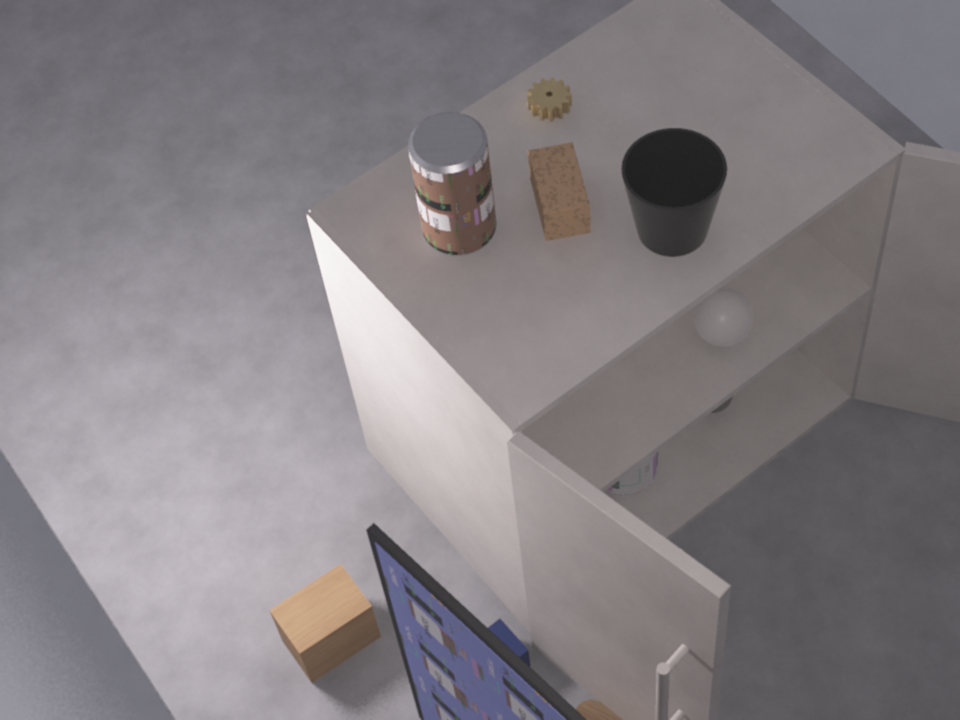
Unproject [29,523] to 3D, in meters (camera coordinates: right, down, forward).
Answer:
(-0.675, 0.245, 2.601)

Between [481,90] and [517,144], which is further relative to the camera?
[481,90]

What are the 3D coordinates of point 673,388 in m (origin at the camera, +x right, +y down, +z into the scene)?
(0.187, 0.028, 1.677)

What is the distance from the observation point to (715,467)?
6.105ft

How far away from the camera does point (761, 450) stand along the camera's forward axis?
1.868 meters

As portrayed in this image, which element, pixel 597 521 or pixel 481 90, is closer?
pixel 597 521

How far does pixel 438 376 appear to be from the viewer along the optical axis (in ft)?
4.959

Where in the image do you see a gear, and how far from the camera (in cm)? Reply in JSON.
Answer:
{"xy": [549, 99], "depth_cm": 159.6}

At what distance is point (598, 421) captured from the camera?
166.3 centimetres

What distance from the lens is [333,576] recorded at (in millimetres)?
1751

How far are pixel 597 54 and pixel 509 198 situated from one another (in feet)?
0.616

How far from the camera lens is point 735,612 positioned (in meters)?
1.779

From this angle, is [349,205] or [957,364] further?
[957,364]

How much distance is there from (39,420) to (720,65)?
87.5cm

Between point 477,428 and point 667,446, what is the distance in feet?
1.407

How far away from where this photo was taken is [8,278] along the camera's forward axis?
208.4cm

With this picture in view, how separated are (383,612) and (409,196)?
47.9 cm

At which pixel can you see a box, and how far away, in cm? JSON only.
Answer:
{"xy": [559, 191], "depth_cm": 150.5}

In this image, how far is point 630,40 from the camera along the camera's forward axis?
1.648 meters
